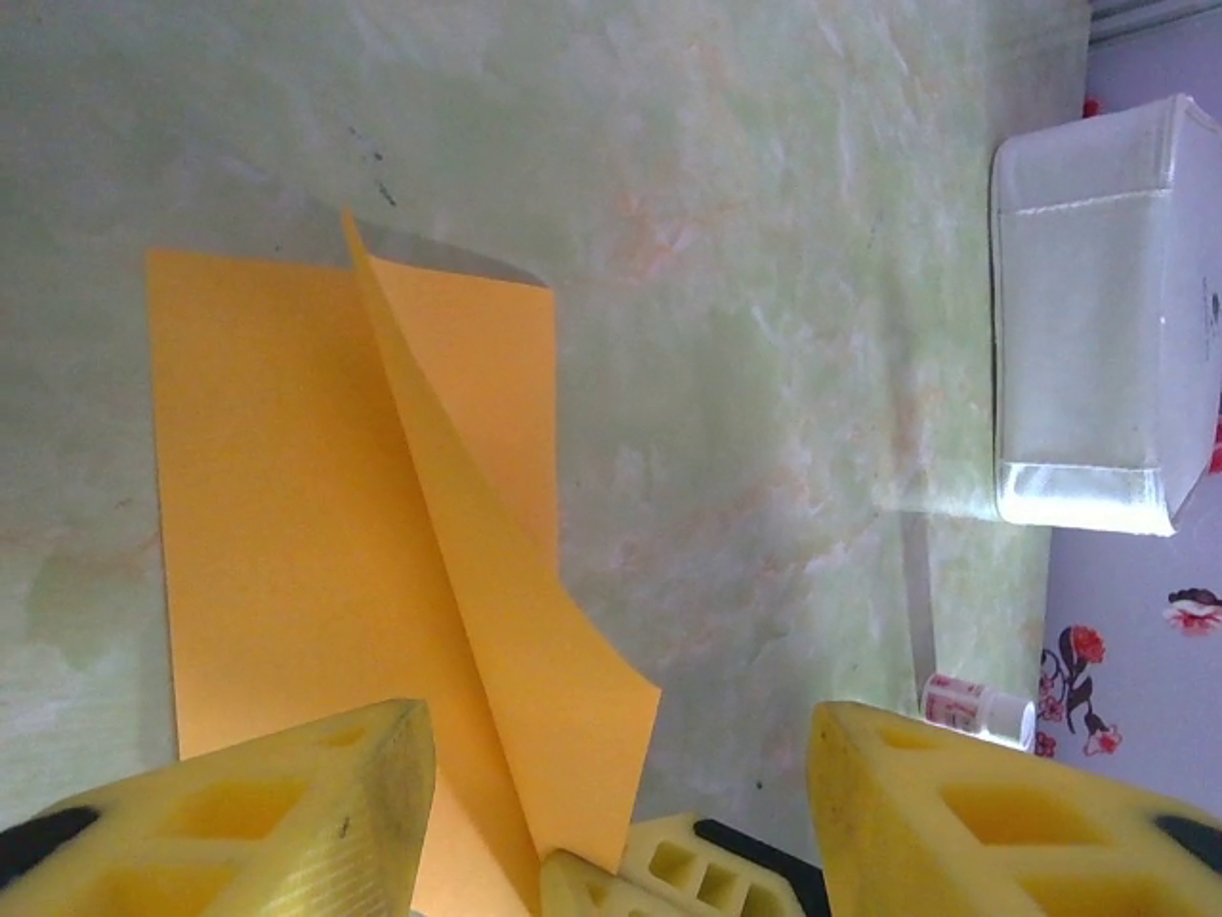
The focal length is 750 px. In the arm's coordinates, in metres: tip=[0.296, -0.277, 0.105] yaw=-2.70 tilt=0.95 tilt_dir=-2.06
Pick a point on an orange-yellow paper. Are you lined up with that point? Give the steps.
Orange-yellow paper: at (358, 428)
Spot straight below the gripper: (296, 595)
Offset right in the image ≈ 0.013 m
Offset up in the image ≈ 0.035 m
Image right, in the arm's axes = (cos(yaw), sin(yaw)) = (cos(-2.70), sin(-2.70)) = (-0.904, -0.427)
Image up, in the arm's axes = (-sin(yaw), cos(yaw)) = (0.427, -0.904)
Move = offset right · image right + offset up · image up = 0.013 · (-0.904, -0.427) + 0.035 · (0.427, -0.904) = (0.003, -0.037) m
Goal = tip + move = (0.296, -0.277) + (0.003, -0.037) = (0.299, -0.314) m
Distance to move = √(0.003² + (-0.037)²) = 0.037 m
Lined up (within 0.02 m)? 0.037 ≥ 0.02, so no
